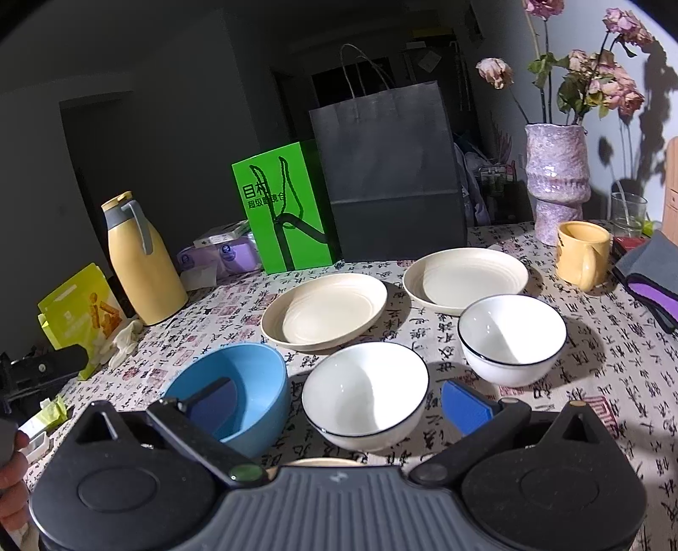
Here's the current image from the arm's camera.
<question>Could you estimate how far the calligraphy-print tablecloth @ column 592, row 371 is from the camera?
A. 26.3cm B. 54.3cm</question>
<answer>A</answer>
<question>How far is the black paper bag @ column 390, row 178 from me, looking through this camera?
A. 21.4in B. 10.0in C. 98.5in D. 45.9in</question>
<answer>A</answer>
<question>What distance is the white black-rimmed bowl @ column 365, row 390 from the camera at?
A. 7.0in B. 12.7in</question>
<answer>B</answer>
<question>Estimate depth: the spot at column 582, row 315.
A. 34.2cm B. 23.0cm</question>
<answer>A</answer>
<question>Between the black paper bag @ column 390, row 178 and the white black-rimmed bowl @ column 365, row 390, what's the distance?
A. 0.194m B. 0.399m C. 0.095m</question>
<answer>B</answer>
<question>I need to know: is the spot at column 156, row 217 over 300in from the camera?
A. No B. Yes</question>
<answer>A</answer>
